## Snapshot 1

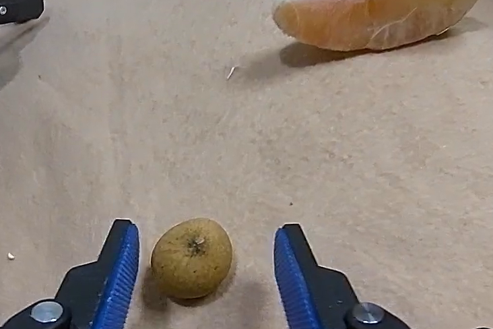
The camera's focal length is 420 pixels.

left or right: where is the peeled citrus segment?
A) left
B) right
B
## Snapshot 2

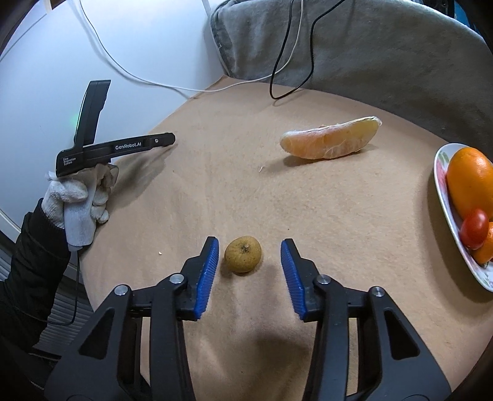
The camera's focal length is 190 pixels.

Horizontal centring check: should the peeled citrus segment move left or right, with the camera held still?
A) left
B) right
A
